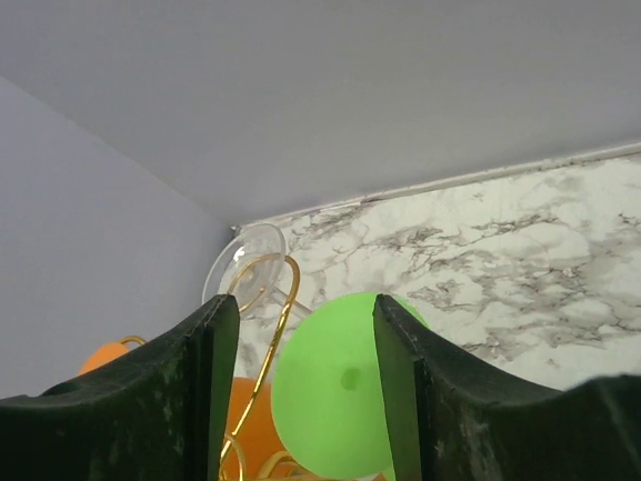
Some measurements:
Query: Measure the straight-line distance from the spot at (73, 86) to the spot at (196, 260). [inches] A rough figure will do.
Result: around 15 in
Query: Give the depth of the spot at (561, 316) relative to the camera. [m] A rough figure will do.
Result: around 0.45 m
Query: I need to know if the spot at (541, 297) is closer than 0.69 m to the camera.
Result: yes
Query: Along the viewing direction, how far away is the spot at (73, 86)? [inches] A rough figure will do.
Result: around 25 in
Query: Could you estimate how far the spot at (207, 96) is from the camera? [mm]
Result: around 590 mm
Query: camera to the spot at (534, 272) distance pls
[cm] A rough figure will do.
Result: around 49 cm
